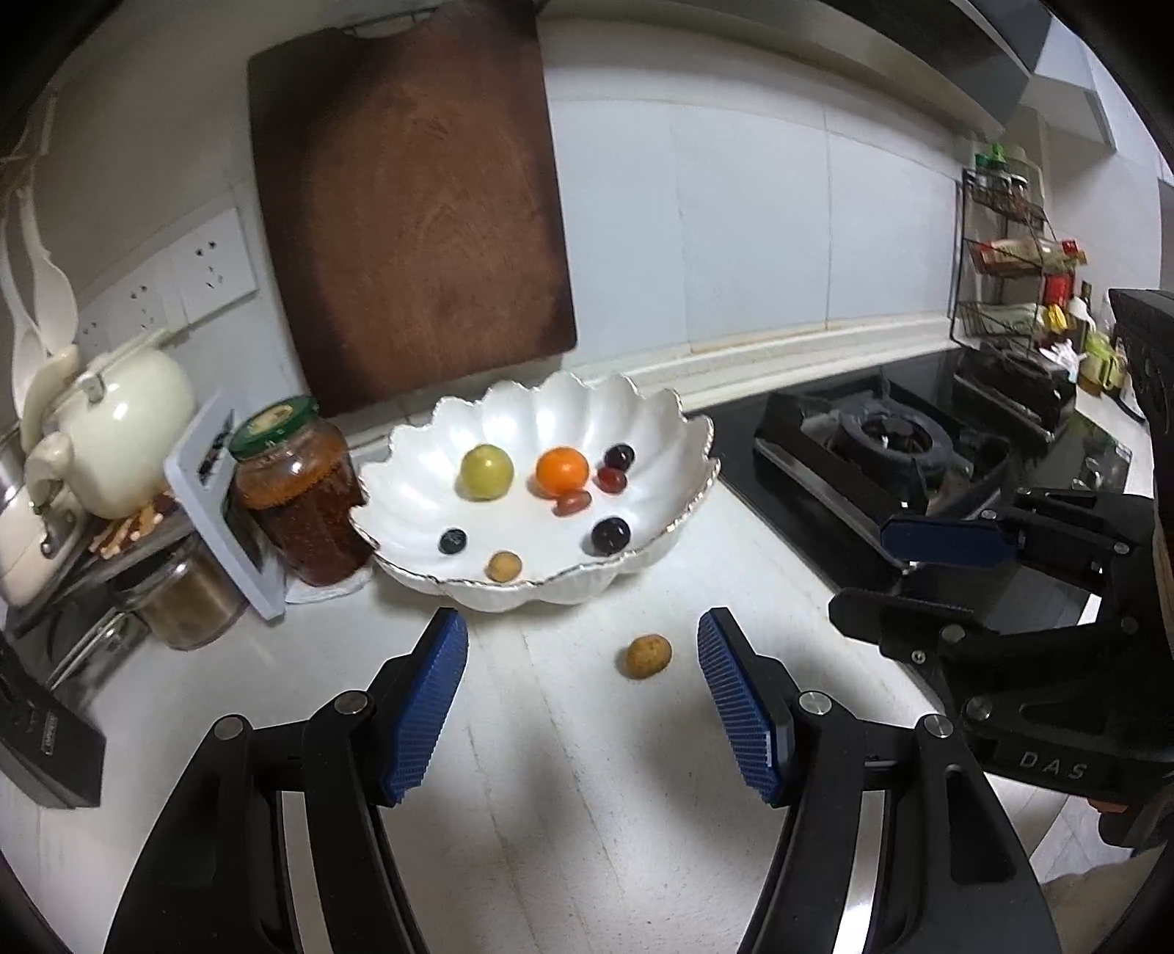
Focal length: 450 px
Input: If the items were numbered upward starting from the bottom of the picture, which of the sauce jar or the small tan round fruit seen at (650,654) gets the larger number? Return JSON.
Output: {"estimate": "the sauce jar"}
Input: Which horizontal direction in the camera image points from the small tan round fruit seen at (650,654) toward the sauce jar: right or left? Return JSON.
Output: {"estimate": "left"}
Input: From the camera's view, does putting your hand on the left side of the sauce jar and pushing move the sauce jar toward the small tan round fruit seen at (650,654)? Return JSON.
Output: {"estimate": "yes"}
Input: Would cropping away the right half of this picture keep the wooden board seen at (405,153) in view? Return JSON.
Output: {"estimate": "yes"}
